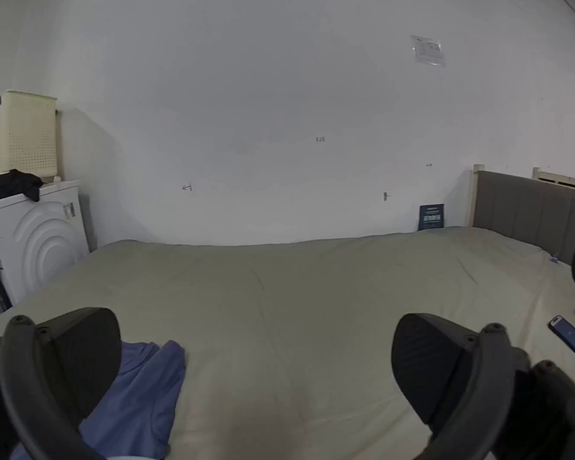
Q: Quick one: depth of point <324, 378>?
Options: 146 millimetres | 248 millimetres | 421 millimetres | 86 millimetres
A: 421 millimetres
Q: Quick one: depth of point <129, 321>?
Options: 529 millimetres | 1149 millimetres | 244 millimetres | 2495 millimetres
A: 529 millimetres
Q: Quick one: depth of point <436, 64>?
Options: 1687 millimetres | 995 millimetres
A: 995 millimetres
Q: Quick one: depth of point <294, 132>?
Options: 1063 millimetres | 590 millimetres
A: 1063 millimetres
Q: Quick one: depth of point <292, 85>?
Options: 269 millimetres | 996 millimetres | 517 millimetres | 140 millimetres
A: 996 millimetres
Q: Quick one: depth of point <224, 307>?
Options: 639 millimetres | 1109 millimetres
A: 639 millimetres
